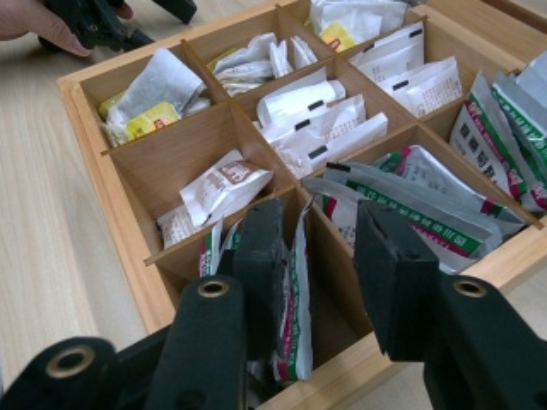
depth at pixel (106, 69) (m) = 0.23
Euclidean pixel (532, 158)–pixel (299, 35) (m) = 0.16
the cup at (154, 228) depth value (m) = not in this picture
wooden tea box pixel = (144, 279)
